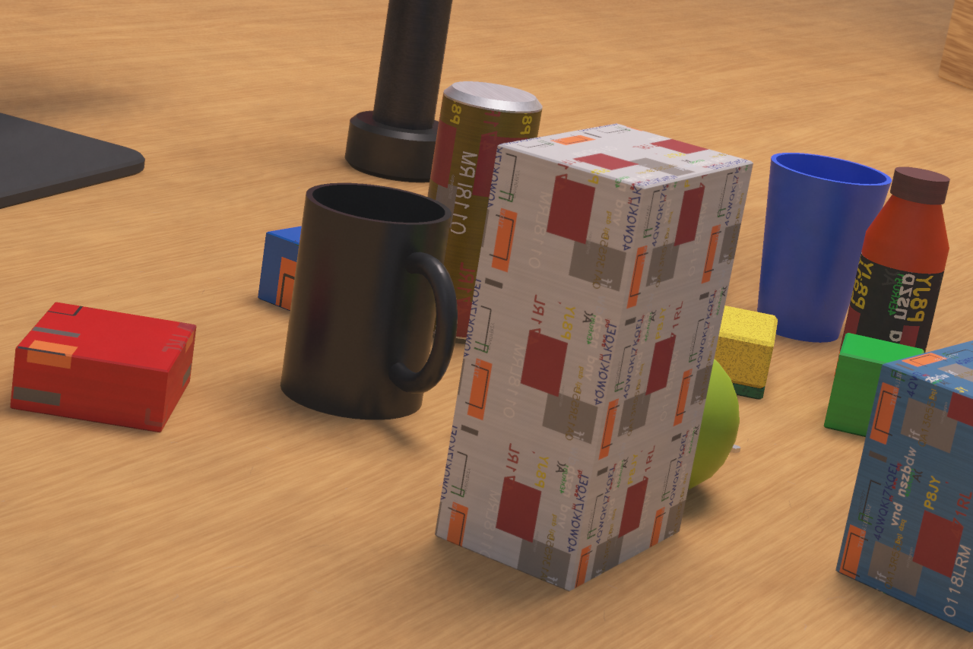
the bottle at (902, 262) camera range (inches) = 43
point (499, 45) camera range (inches) = 80
the box at (103, 367) camera range (inches) = 35
the cup at (815, 241) camera range (inches) = 46
point (526, 172) camera range (inches) = 31
